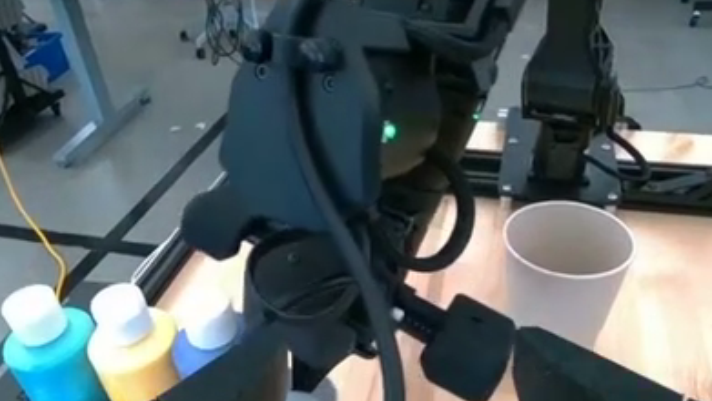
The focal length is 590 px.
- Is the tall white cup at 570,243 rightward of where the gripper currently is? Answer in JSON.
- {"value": true}
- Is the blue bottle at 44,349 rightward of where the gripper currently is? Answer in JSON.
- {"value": false}
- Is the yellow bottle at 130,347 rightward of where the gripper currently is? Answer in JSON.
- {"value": false}
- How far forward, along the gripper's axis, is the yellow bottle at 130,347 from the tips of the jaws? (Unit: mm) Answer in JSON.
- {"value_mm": 182}
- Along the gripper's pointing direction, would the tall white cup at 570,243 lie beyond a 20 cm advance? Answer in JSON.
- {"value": true}
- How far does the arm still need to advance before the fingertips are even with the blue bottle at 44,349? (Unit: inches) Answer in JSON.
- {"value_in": 7.3}
